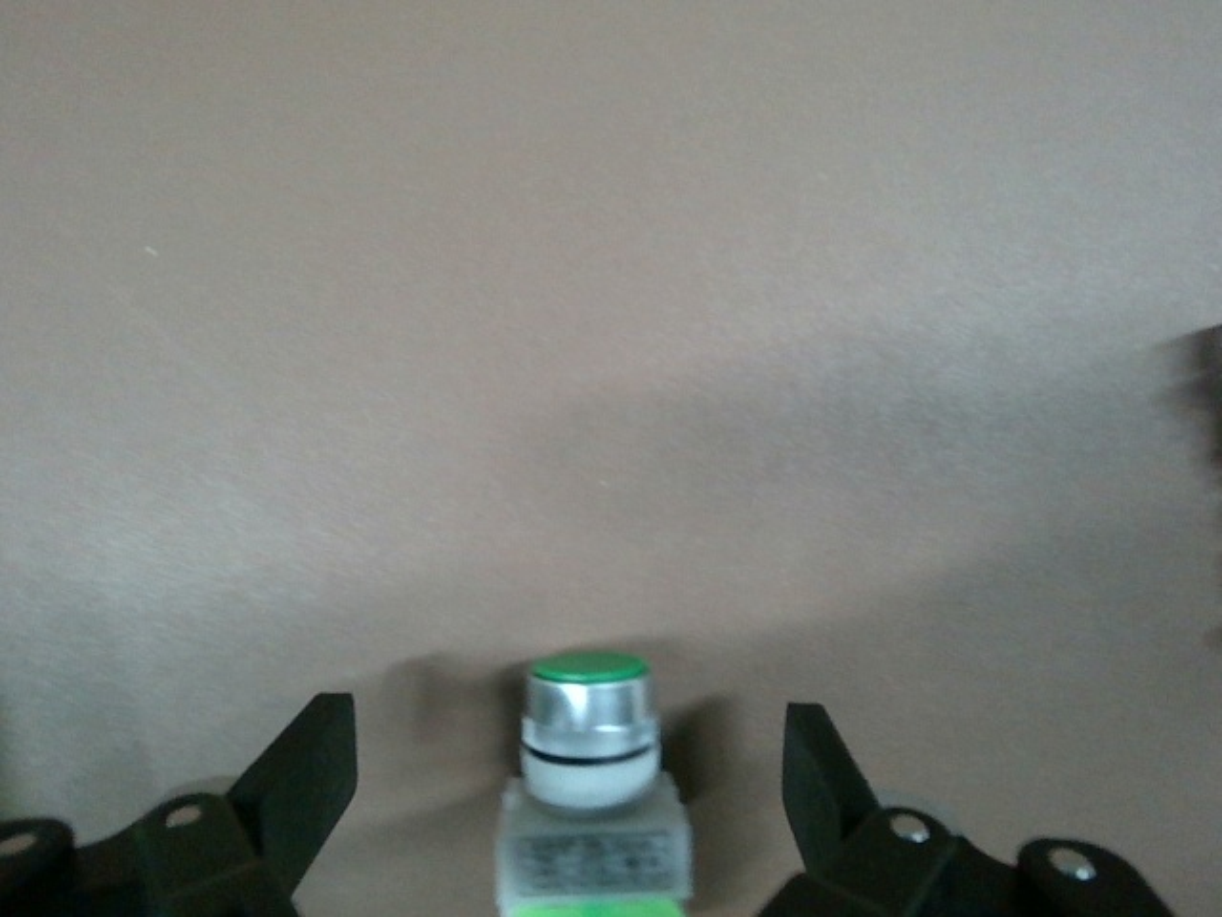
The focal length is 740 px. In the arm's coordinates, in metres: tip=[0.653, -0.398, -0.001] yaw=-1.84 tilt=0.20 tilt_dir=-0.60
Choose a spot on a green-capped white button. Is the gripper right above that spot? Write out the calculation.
Green-capped white button: at (587, 757)
Going straight down, the gripper lands at: (570, 746)
Error right in the picture: about 0.003 m
Error up in the picture: about 0.005 m
Picture right, in the arm's axes = (cos(yaw), sin(yaw)) = (cos(-1.84), sin(-1.84)) = (-0.266, -0.964)
Picture up, in the arm's axes = (-sin(yaw), cos(yaw)) = (0.964, -0.266)
Move = error right * picture right + error up * picture up = 0.003 * (-0.266, -0.964) + 0.005 * (0.964, -0.266) = (0.004, -0.004) m
Goal = tip + move = (0.653, -0.398) + (0.004, -0.004) = (0.657, -0.402) m
Distance to move = sqrt(0.004^2 + (-0.004)^2) = 0.006 m
Lined up (within 0.02 m)? 0.006 < 0.02, so yes
